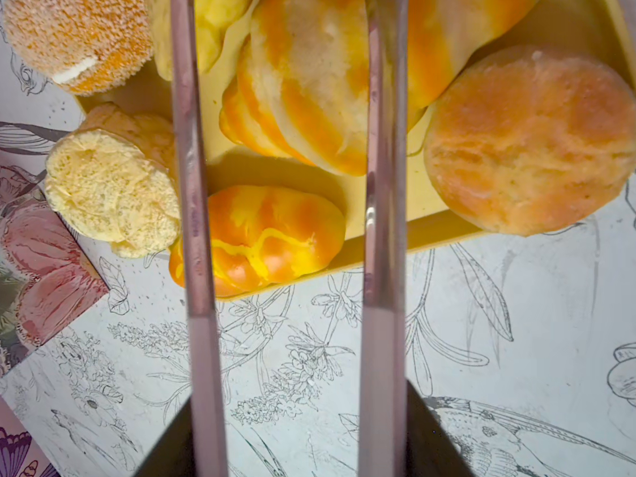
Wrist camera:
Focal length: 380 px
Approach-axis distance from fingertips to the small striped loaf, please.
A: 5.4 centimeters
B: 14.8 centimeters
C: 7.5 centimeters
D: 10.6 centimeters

D

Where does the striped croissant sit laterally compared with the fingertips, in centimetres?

right: 0.3 centimeters

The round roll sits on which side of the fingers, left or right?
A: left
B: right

B

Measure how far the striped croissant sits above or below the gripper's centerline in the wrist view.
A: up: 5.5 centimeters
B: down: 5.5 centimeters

A

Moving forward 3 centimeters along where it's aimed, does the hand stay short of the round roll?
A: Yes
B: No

A

